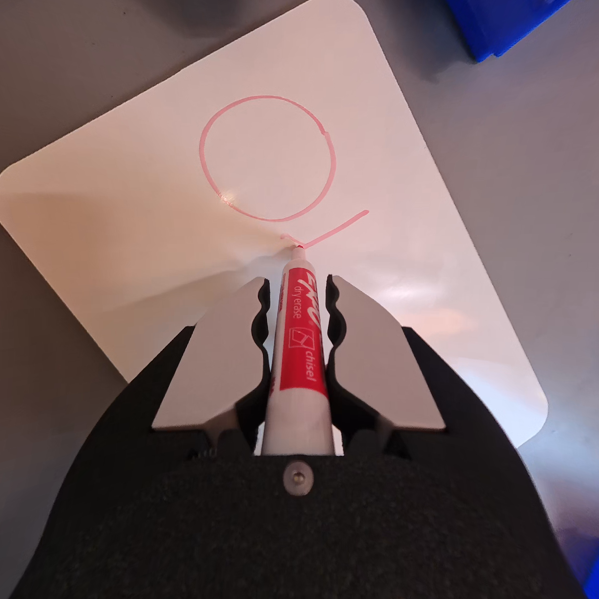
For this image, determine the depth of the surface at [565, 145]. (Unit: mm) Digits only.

176

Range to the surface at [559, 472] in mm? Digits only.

206

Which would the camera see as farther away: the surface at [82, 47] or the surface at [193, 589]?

surface at [82, 47]

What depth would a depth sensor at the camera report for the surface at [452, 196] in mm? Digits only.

169

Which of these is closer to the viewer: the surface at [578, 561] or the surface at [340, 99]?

surface at [340, 99]

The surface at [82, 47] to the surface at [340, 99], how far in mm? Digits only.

139

